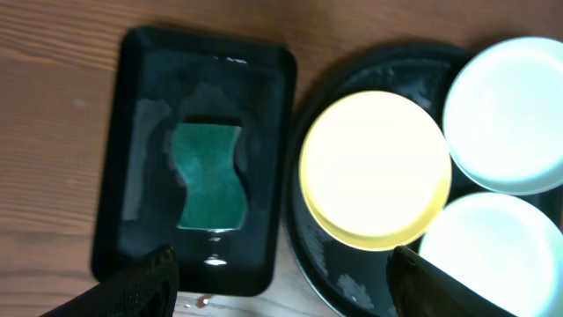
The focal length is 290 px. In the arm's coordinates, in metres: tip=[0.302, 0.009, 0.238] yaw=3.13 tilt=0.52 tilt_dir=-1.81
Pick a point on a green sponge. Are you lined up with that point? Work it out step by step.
Green sponge: pixel (204, 142)
Where the gripper would land: (256, 196)
Gap right in the picture ≈ -0.058 m
Gap up in the picture ≈ 0.061 m
Picture right, in the arm's axes = (cos(yaw), sin(yaw)) = (cos(3.13), sin(3.13)) = (-1.000, 0.012)
Picture up, in the arm's axes = (-sin(yaw), cos(yaw)) = (-0.012, -1.000)
Move = gap right × picture right + gap up × picture up = -0.058 × (-1.000, 0.012) + 0.061 × (-0.012, -1.000) = (0.057, -0.062) m
New position = tip + move = (0.302, 0.009) + (0.057, -0.062) = (0.359, -0.053) m
Length of the move = √(0.057² + (-0.062)²) = 0.084 m
Lined up (within 0.02 m)? 0.084 ≥ 0.02, so no
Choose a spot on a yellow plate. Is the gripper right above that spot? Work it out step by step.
Yellow plate: pixel (376, 163)
Where the gripper would land: (256, 196)
Gap right in the picture ≈ 0.147 m
Gap up in the picture ≈ 0.042 m
Picture right, in the arm's axes = (cos(yaw), sin(yaw)) = (cos(3.13), sin(3.13)) = (-1.000, 0.012)
Picture up, in the arm's axes = (-sin(yaw), cos(yaw)) = (-0.012, -1.000)
Move = gap right × picture right + gap up × picture up = 0.147 × (-1.000, 0.012) + 0.042 × (-0.012, -1.000) = (-0.148, -0.040) m
New position = tip + move = (0.302, 0.009) + (-0.148, -0.040) = (0.154, -0.031) m
Length of the move = √((-0.148)² + (-0.040)²) = 0.153 m
Lined up (within 0.02 m)? 0.153 ≥ 0.02, so no
